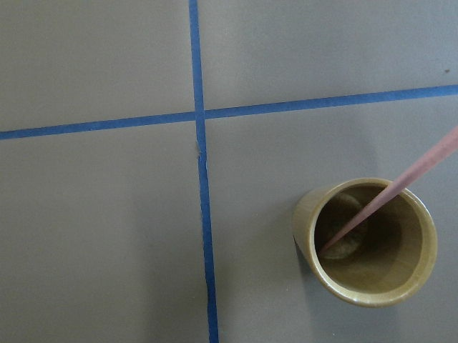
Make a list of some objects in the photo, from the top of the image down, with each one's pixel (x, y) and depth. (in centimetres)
- pink stick: [449, 143], 16.4 cm
- tan cup: [389, 256], 26.3 cm

